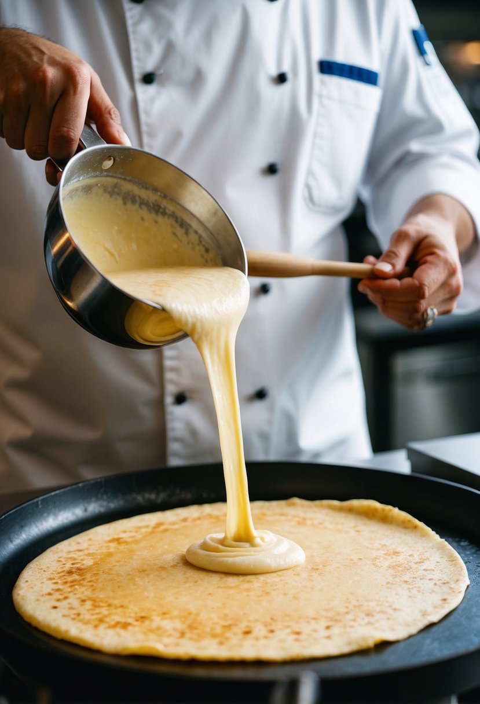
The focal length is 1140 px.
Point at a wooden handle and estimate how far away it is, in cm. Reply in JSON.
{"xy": [301, 267], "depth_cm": 94.3}
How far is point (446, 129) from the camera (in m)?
1.217
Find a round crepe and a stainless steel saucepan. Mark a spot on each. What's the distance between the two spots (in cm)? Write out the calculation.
Round crepe: pixel (245, 611), depth ≈ 76.8 cm
Stainless steel saucepan: pixel (84, 273), depth ≈ 79.4 cm
Difference across the image ≈ 25.7 cm
Depth difference = 79.4 - 76.8 = 2.6 cm
Distance = √(difference across the image² + depth difference²) = √(25.7² + 2.6²) = 25.8 cm
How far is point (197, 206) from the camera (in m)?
0.901
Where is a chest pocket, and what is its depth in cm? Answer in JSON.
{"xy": [340, 140], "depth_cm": 115.9}
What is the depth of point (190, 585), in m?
0.813
